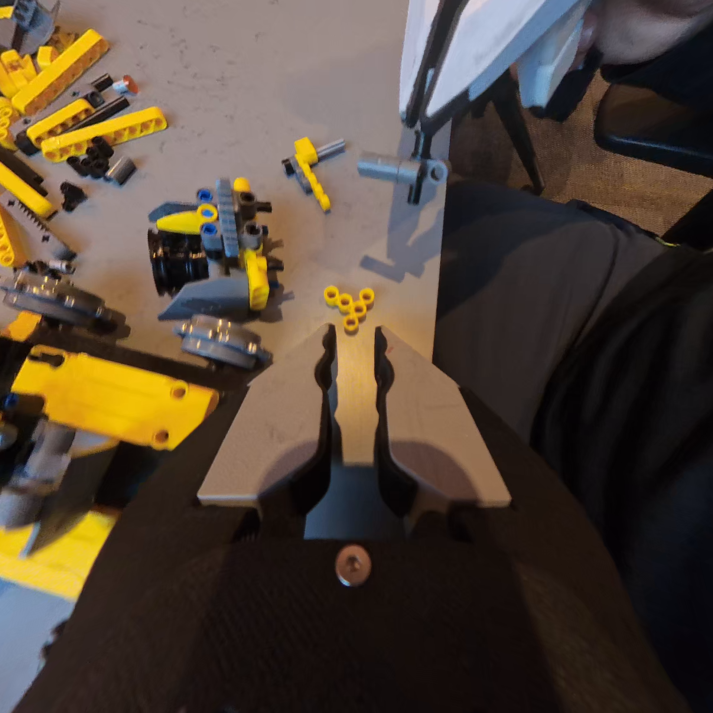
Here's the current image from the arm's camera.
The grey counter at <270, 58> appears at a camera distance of 20 cm.
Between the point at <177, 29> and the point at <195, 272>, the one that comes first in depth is the point at <195, 272>.
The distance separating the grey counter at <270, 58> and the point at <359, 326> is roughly 20 cm.
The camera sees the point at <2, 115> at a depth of 18 cm.
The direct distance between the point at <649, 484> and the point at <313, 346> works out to 18 cm.
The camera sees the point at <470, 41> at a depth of 9 cm.
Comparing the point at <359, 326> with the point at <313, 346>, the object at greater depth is the point at <359, 326>.
